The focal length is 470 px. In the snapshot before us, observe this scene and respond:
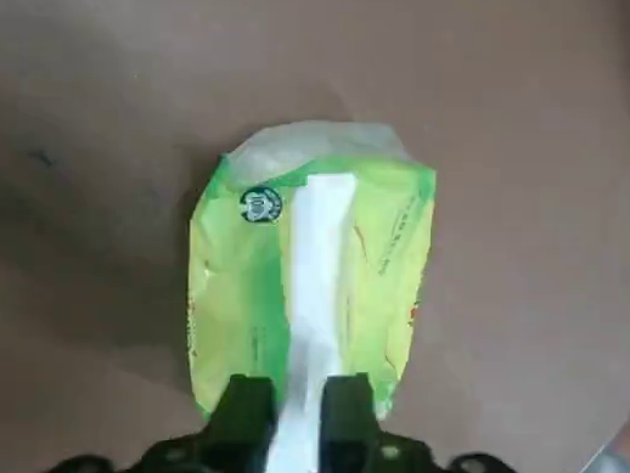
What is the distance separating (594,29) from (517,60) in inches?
2.44

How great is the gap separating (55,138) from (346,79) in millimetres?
122

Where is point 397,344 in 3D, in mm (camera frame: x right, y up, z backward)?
(42, -55, -237)

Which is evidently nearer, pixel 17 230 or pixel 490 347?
pixel 17 230

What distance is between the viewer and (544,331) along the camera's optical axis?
0.355 m

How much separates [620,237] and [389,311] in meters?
0.248

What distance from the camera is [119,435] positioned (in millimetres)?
226

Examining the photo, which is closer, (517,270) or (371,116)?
(371,116)

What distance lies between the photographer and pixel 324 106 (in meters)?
0.216

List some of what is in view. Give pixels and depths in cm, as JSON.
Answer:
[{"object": "white tissue", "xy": [318, 247], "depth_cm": 16.2}, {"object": "green pack", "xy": [242, 282], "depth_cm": 18.5}]

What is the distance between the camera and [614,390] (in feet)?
1.453

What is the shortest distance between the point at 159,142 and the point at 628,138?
1.024 feet

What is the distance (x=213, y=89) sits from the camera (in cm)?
19.3

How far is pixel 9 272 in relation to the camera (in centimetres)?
18.3

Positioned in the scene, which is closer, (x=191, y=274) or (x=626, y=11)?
(x=191, y=274)

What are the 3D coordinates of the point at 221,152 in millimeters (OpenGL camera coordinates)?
(-39, 36, -203)

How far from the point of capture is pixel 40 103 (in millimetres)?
170

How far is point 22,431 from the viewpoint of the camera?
20.4cm
